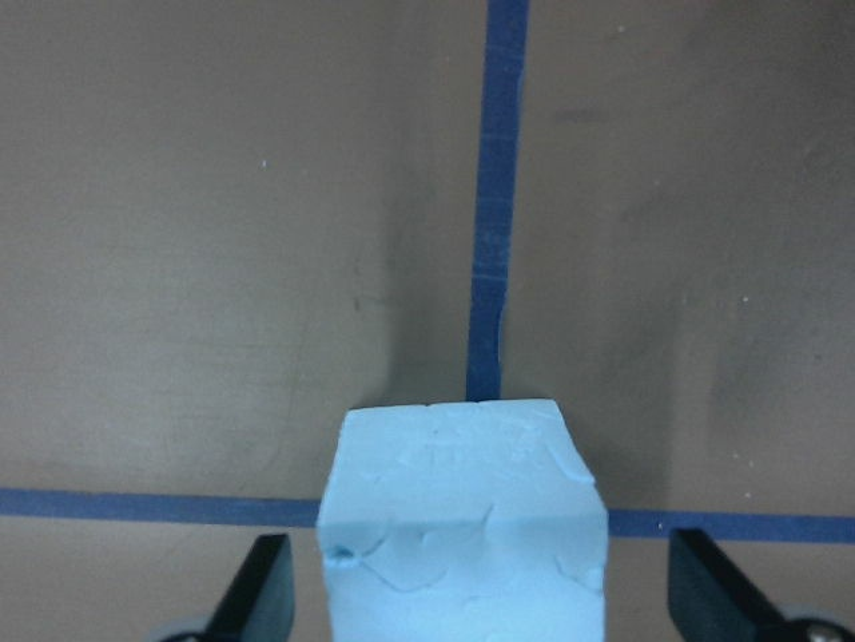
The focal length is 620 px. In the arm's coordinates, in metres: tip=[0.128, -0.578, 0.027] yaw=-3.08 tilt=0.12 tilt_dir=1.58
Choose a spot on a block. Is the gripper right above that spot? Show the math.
Block: at (464, 522)
Where the gripper would land: (475, 544)
Gap right in the image ≈ -0.004 m
Gap up in the image ≈ 0.024 m
Image right, in the arm's axes = (cos(yaw), sin(yaw)) = (cos(-3.08), sin(-3.08)) = (-0.998, -0.062)
Image up, in the arm's axes = (-sin(yaw), cos(yaw)) = (0.062, -0.998)
Move = gap right × image right + gap up × image up = -0.004 × (-0.998, -0.062) + 0.024 × (0.062, -0.998) = (0.005, -0.024) m
Target = tip + move = (0.128, -0.578) + (0.005, -0.024) = (0.133, -0.602) m
Distance to move = √(0.005² + (-0.024)²) = 0.025 m
Lined up (within 0.02 m)? 0.025 ≥ 0.02, so no
